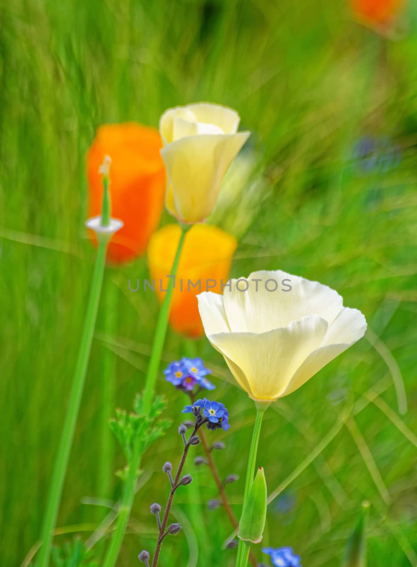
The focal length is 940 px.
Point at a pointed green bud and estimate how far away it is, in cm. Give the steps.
Location: (254, 511)
Endpoints: (248, 541), (261, 466)
Size in the image = √((261 − 248)² + (541 − 466)²) = 76 px
Physical size ≈ 2.1 cm
Distance = focal length × physical size / size in the image = 940 × 2.1 / 76 = 26.0 cm
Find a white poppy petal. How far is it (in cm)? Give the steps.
Location: (277, 302)
Endpoints: (225, 305), (342, 298)
Size in the image = √((342 − 225)² + (305 − 298)²) = 117 px
Physical size ≈ 3.6 cm
Distance = focal length × physical size / size in the image = 940 × 3.6 / 117 = 28.9 cm
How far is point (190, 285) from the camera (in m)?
0.420
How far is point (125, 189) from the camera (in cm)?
40.9
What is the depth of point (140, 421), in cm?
31.2
